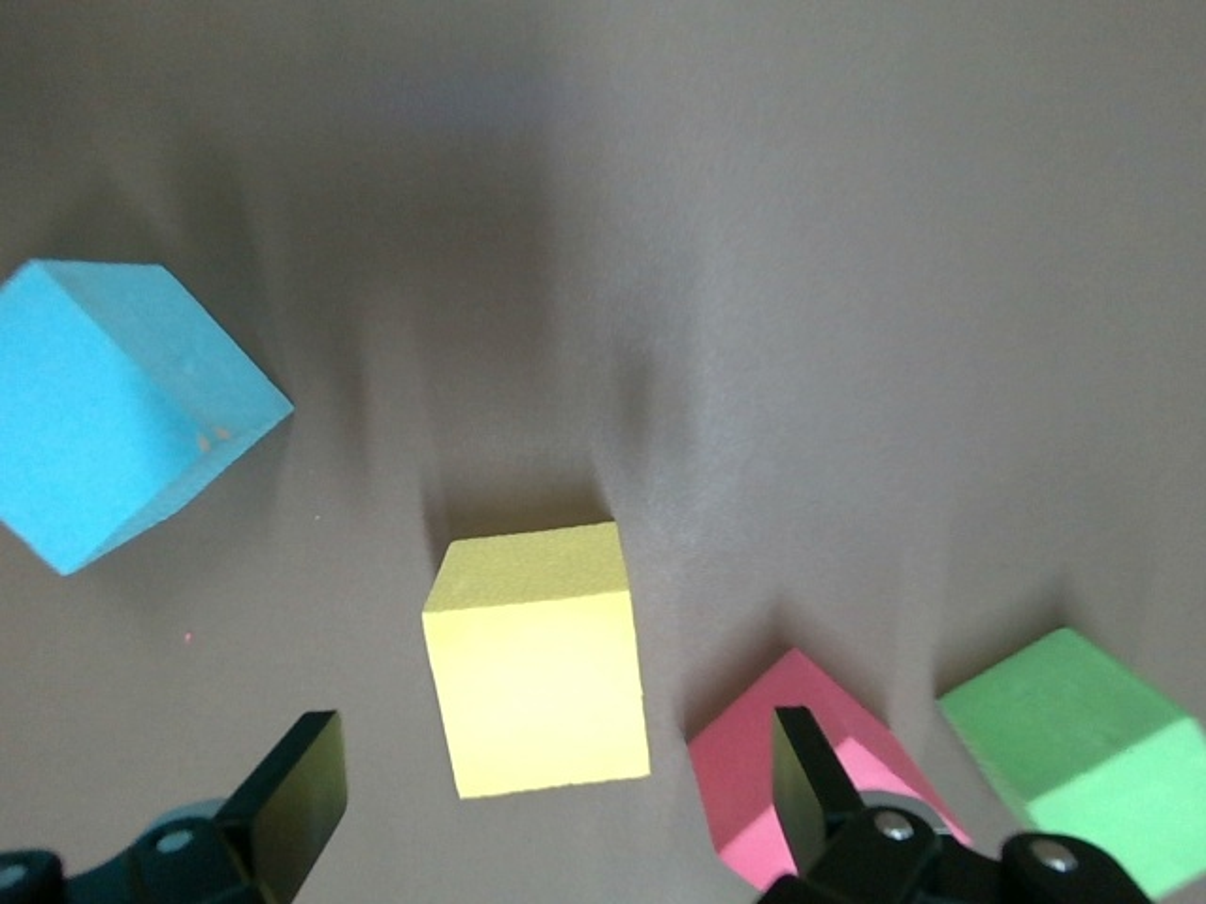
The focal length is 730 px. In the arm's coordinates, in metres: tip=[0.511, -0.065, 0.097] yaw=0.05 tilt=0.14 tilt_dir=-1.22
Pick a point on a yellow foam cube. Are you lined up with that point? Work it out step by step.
Yellow foam cube: pixel (530, 629)
Going straight down, the gripper lands at: (560, 628)
Gap right in the image ≈ -0.009 m
Gap up in the image ≈ -0.001 m
Image right, in the arm's axes = (cos(yaw), sin(yaw)) = (cos(0.05), sin(0.05)) = (0.999, 0.050)
Image up, in the arm's axes = (-sin(yaw), cos(yaw)) = (-0.050, 0.999)
Move = gap right × image right + gap up × image up = -0.009 × (0.999, 0.050) + (-0.001) × (-0.050, 0.999) = (-0.009, -0.001) m
New position = tip + move = (0.511, -0.065) + (-0.009, -0.001) = (0.502, -0.066) m
Distance to move = √((-0.009)² + (-0.001)²) = 0.009 m
Lined up (within 0.02 m)? 0.009 < 0.02, so yes
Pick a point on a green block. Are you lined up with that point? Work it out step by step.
Green block: pixel (1086, 752)
Going straight down, the gripper lands at: (560, 628)
Gap right in the image ≈ 0.170 m
Gap up in the image ≈ -0.058 m
Image right, in the arm's axes = (cos(yaw), sin(yaw)) = (cos(0.05), sin(0.05)) = (0.999, 0.050)
Image up, in the arm's axes = (-sin(yaw), cos(yaw)) = (-0.050, 0.999)
Move = gap right × image right + gap up × image up = 0.170 × (0.999, 0.050) + (-0.058) × (-0.050, 0.999) = (0.173, -0.049) m
New position = tip + move = (0.511, -0.065) + (0.173, -0.049) = (0.684, -0.114) m
Distance to move = √(0.173² + (-0.049)²) = 0.180 m
Lined up (within 0.02 m)? 0.180 ≥ 0.02, so no
